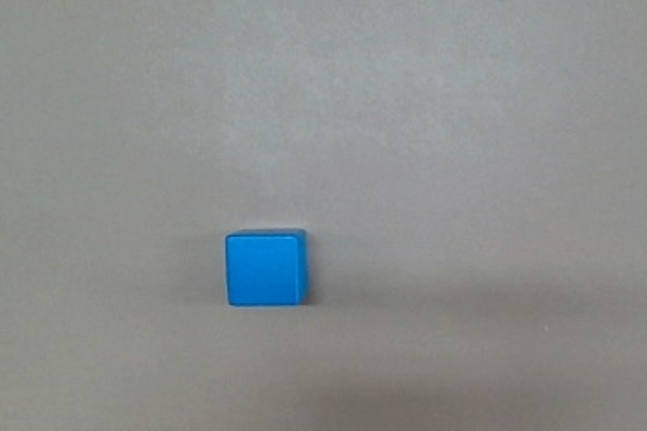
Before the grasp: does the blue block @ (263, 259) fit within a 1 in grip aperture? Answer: No.
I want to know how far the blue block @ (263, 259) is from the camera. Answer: About 19.3 in.
